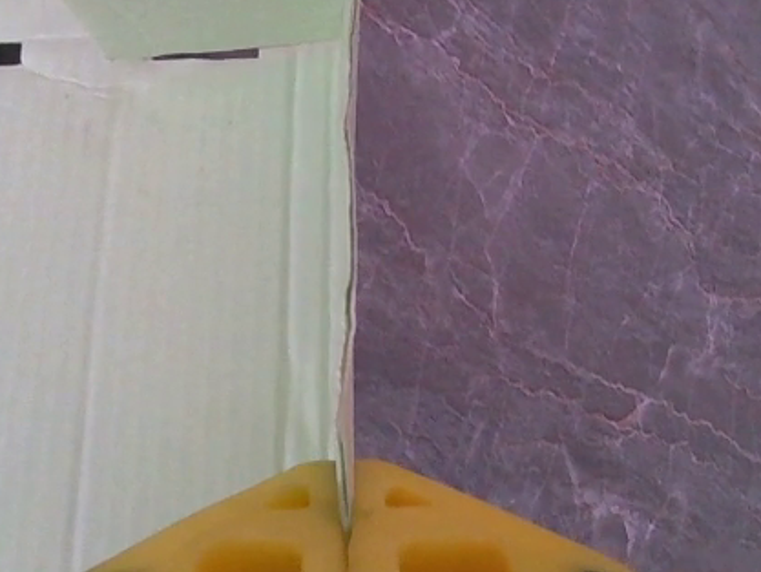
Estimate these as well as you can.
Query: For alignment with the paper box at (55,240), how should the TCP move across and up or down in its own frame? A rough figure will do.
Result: That's 5 centimetres to the left and 1 centimetre up.
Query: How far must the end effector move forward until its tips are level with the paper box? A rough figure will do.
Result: 5 centimetres.
